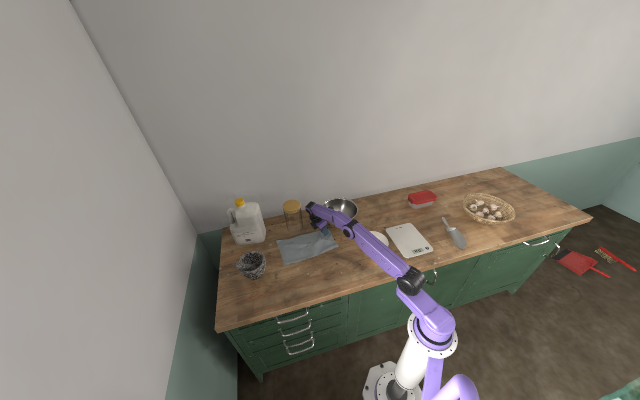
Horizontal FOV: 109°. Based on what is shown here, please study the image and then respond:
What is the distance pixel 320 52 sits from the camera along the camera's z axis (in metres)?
1.009

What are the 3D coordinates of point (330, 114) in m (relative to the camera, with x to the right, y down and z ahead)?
(0.054, -0.442, 1.185)

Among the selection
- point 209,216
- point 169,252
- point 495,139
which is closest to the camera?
point 169,252

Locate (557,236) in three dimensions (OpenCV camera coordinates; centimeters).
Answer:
(150.1, 23.1, 145.0)

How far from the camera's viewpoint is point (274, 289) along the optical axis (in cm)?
107.0

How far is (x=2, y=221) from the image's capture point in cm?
43.3

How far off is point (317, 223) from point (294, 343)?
28.58 inches

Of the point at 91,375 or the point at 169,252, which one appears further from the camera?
the point at 169,252

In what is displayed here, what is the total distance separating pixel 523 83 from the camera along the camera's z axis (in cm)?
140.1

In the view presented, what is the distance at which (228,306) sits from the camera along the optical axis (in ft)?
3.335

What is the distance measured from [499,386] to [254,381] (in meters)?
1.583

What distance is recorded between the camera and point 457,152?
1589 mm

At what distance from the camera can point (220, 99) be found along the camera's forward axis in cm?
101.0

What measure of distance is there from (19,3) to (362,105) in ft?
3.785

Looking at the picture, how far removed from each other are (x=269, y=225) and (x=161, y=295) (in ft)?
2.098

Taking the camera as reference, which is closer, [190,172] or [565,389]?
[190,172]

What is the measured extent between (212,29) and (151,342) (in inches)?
44.94

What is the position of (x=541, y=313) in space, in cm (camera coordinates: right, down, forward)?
(172.7, 88.5, 178.9)

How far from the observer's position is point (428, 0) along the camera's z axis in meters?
1.005

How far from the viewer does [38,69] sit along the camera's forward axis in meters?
0.574

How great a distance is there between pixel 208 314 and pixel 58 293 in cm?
91.5

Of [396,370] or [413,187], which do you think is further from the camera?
[413,187]

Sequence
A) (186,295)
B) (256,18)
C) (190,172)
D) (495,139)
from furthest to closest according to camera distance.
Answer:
(495,139) > (190,172) > (186,295) > (256,18)
